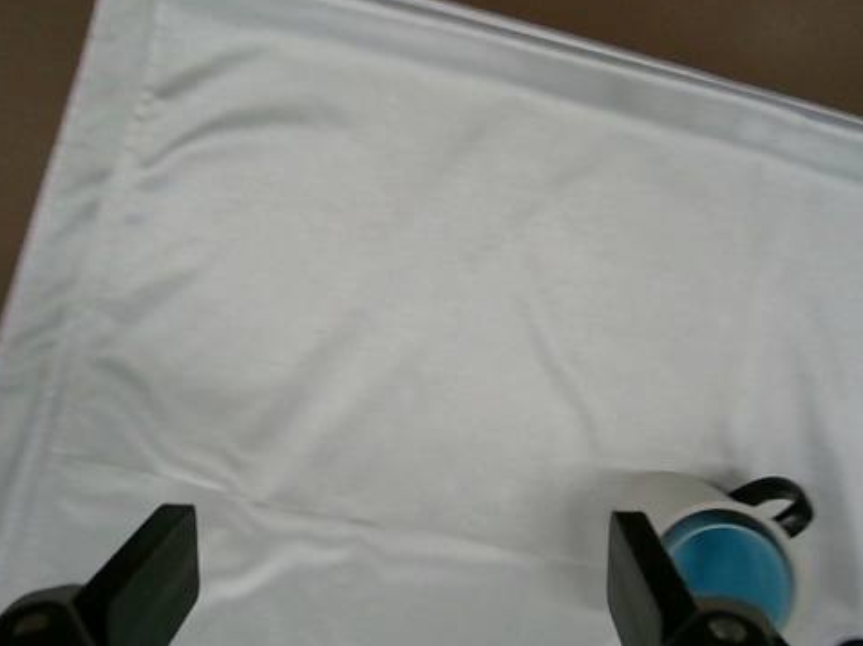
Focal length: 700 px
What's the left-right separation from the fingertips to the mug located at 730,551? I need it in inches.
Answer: right by 6.6 inches
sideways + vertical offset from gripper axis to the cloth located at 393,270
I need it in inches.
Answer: left by 1.1 inches and up by 1.5 inches
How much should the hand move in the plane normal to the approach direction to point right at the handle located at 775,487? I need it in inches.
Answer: right by 9.0 inches and down by 4.1 inches
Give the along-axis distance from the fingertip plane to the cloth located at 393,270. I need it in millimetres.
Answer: 322 millimetres
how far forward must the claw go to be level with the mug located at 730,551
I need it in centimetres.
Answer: 21.8 centimetres
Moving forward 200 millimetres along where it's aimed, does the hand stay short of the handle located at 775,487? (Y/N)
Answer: Y
